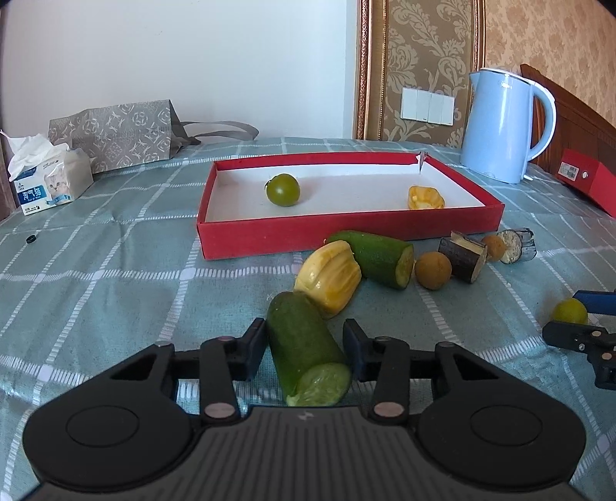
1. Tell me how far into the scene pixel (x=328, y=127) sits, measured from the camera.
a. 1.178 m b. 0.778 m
b
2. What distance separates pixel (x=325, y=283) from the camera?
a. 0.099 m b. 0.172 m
b
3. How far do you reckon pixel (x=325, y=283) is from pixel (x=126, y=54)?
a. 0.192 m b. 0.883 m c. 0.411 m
b
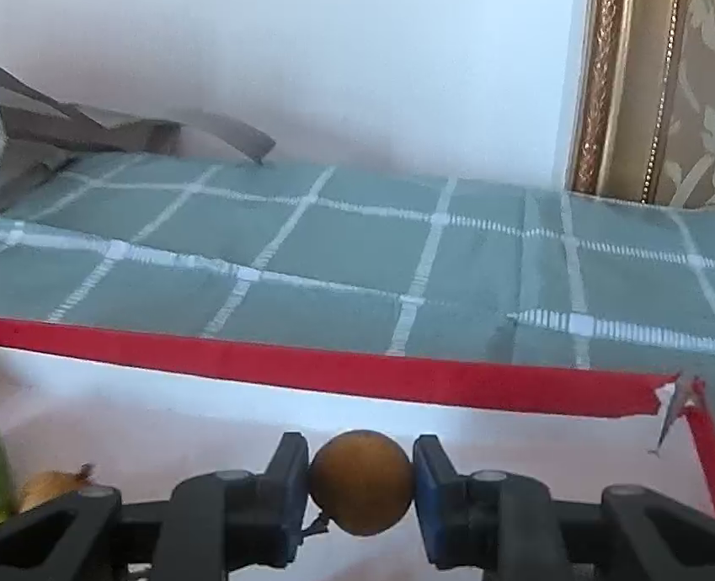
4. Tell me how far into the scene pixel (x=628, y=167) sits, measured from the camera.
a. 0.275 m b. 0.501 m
b
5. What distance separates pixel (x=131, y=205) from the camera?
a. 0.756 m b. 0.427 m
b
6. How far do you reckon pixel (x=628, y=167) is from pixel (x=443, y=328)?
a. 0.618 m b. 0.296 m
b
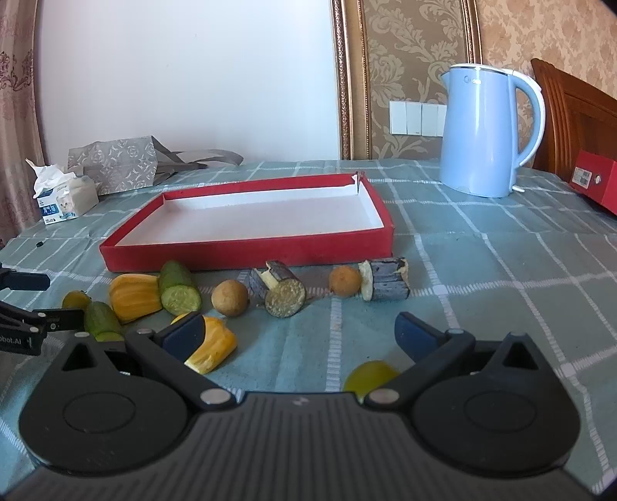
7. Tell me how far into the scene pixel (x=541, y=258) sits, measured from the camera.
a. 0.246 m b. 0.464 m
a
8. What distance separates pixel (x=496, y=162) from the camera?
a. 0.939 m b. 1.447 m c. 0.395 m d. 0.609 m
c
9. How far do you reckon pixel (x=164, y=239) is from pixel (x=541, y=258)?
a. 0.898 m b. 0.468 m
b
